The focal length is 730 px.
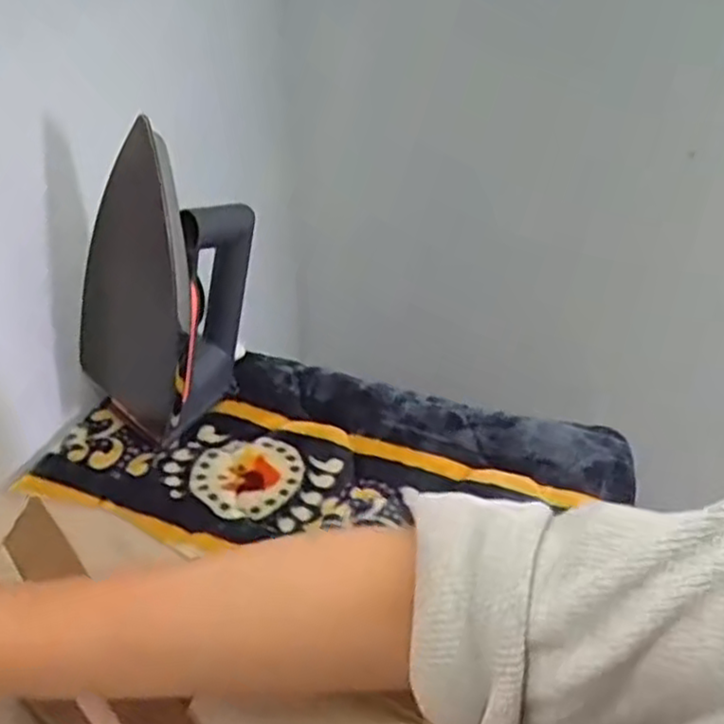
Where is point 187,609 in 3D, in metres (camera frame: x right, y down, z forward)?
(-0.068, 0.096, 0.283)

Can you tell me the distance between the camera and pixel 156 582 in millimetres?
282

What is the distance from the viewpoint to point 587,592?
239 millimetres

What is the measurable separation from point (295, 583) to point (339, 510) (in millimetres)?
209

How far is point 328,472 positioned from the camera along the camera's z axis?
521 mm

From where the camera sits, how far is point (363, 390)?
57.7cm

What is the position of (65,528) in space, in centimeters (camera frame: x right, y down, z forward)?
(-16.8, 9.4, 41.6)

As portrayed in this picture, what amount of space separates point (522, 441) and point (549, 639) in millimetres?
296

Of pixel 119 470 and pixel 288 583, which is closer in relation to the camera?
pixel 288 583

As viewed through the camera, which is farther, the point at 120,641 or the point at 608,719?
the point at 120,641

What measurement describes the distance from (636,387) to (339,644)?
12.45 inches

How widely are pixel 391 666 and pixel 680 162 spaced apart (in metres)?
0.228

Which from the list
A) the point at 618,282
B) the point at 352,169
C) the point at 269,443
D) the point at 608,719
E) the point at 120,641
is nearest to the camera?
the point at 608,719

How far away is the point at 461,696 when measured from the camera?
0.264 meters

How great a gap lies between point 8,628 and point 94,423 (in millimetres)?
310

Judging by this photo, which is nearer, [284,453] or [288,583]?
[288,583]

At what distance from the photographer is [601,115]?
0.246m

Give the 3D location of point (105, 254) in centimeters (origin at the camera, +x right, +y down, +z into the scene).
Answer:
(-18.4, -7.7, 52.5)

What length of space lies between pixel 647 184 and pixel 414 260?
0.212 meters

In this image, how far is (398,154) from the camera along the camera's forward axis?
42.9 centimetres

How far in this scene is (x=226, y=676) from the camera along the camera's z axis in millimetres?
292

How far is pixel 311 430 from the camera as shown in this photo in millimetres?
552

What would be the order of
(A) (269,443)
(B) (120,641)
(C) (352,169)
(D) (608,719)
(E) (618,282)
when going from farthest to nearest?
(A) (269,443)
(C) (352,169)
(E) (618,282)
(B) (120,641)
(D) (608,719)
